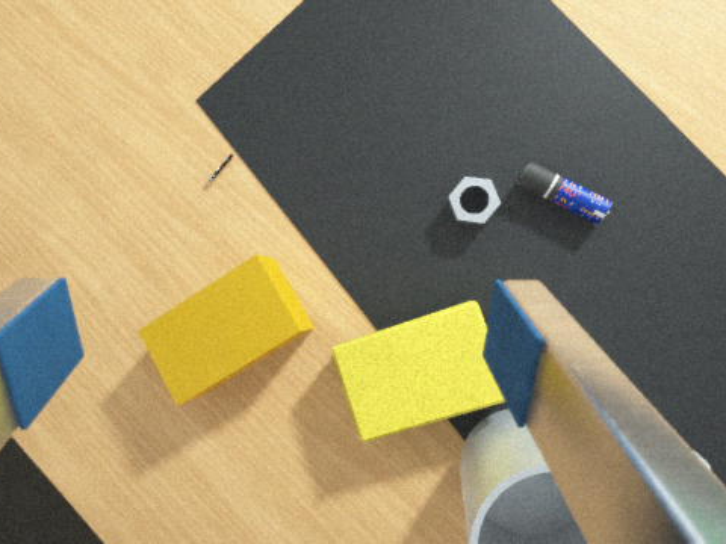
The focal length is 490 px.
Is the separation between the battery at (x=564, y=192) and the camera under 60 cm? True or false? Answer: True.
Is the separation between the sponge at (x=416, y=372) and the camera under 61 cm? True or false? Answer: True.
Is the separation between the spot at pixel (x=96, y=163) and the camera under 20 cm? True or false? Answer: False.
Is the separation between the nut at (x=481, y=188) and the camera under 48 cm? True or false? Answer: True.
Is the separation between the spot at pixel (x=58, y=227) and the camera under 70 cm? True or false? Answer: True.
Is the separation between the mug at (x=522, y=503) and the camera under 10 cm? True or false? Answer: False.
